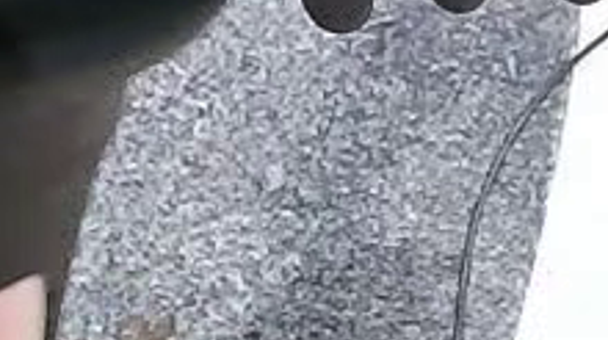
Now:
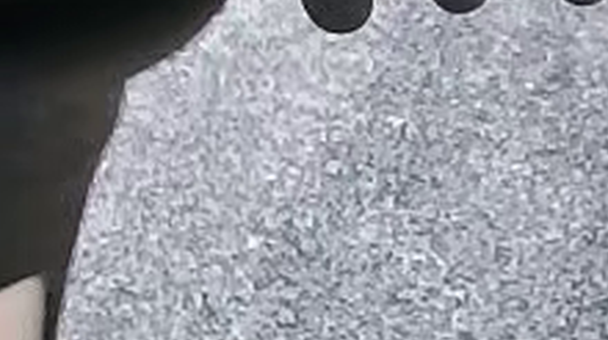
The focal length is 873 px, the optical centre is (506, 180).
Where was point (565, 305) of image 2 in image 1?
[316, 114]
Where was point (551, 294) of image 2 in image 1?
[302, 104]
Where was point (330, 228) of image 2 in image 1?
hidden
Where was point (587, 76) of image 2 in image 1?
out of view
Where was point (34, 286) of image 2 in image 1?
on the gripper
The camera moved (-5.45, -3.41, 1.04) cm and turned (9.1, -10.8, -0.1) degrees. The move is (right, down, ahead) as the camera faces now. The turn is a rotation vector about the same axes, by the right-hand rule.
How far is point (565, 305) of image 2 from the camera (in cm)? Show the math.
Match in image 1: (316, 114)
Lens distortion: small
Corrected for the turn = (316, 114) rotated by (-9.1, 10.8, 0.1) degrees = (484, 253)
Shift in x = 484 - 565 = -81 px
Pixels from centre = 484 - 506 = -22 px
Depth = (focal length · move right - pixels from centre · move ahead) / shift = (873 · (-5.45) - (-22) · 1.04) / (-81) = (-4757.85 - (-22.88)) / (-81) = -4734.97 / (-81) = 58.5 cm
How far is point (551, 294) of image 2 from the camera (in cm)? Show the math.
Match in image 1: (302, 104)
Lens distortion: small
Corrected for the turn = (302, 104) rotated by (-9.1, 10.8, 0.1) degrees = (471, 243)
Shift in x = 471 - 551 = -80 px
Pixels from centre = 471 - 506 = -35 px
Depth = (focal length · move right - pixels from centre · move ahead) / shift = (873 · (-5.45) - (-35) · 1.04) / (-80) = (-4757.85 - (-36.4)) / (-80) = -4721.45 / (-80) = 59.0 cm
